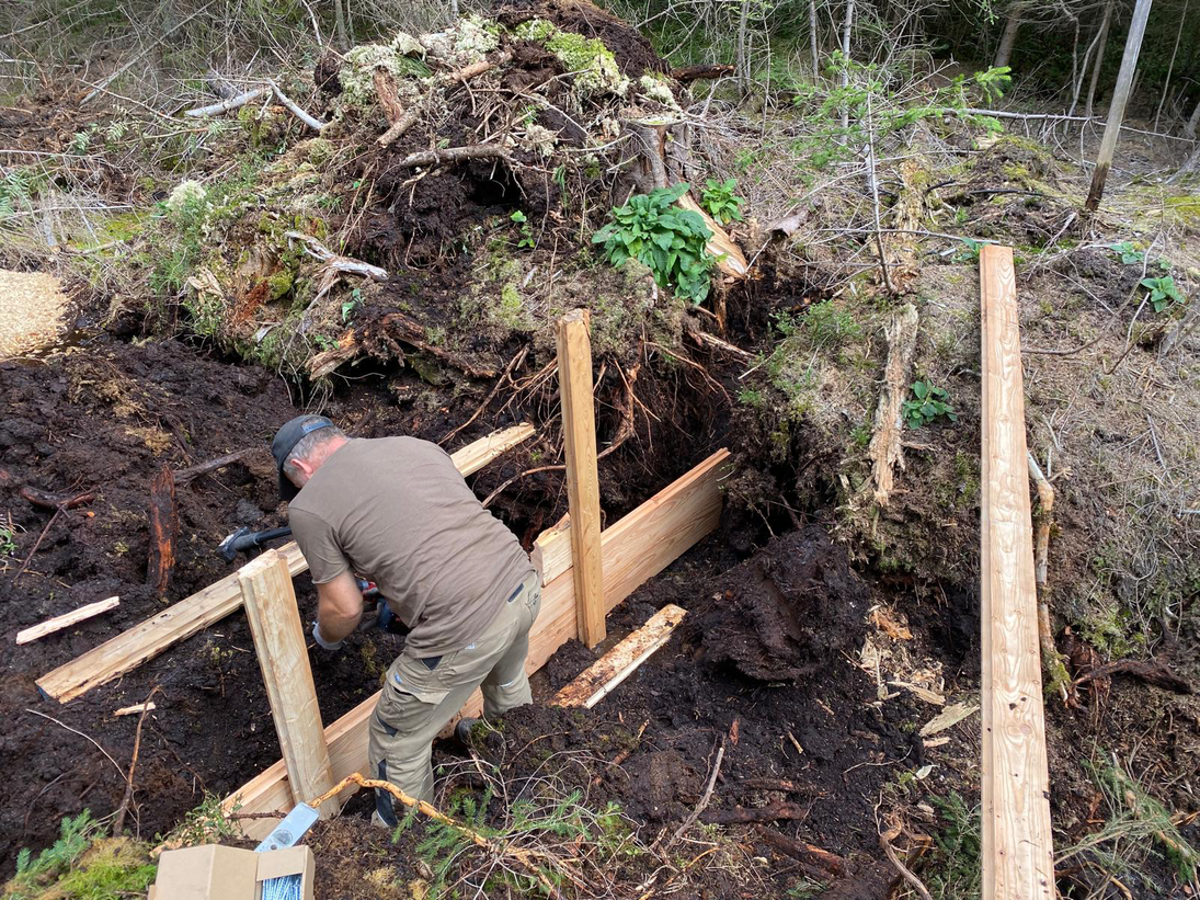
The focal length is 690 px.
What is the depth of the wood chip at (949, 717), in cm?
288.3
